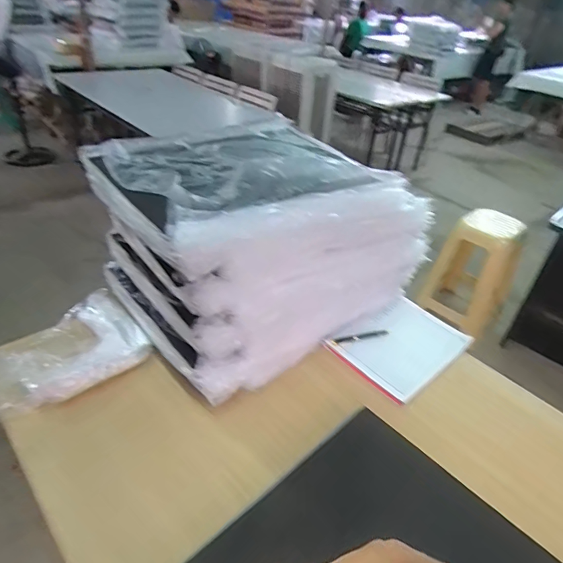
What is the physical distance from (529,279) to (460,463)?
2.027 m

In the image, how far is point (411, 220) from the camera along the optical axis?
94.2cm

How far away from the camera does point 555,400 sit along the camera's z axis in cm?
243.9

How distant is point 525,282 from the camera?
97.01 inches

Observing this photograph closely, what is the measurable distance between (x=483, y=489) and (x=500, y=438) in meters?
0.107

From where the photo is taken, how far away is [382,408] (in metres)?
0.815

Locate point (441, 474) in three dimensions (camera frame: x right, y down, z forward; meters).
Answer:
(0.281, 0.341, 0.763)

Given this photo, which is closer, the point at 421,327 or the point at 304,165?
the point at 304,165

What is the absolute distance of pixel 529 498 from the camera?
2.339ft

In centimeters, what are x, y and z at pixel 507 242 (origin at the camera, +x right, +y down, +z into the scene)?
(125.2, -21.8, 239.7)

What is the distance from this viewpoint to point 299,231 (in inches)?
29.72

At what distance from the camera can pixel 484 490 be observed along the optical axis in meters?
0.734

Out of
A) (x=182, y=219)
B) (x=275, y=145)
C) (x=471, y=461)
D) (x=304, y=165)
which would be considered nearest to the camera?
(x=182, y=219)

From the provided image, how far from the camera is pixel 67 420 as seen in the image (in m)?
0.830

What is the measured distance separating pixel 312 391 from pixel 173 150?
0.620 m

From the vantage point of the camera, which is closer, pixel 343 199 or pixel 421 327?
pixel 343 199

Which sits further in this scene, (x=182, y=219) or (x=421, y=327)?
(x=421, y=327)

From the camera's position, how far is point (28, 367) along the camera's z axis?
2.677 ft

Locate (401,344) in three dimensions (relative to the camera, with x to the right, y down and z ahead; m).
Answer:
(0.282, 0.149, 1.018)

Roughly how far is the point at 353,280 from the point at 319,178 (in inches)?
8.59

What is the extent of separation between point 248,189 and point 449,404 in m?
0.563

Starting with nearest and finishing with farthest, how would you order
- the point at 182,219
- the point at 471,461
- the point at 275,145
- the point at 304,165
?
the point at 182,219 → the point at 471,461 → the point at 304,165 → the point at 275,145

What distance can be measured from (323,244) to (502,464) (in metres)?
0.500
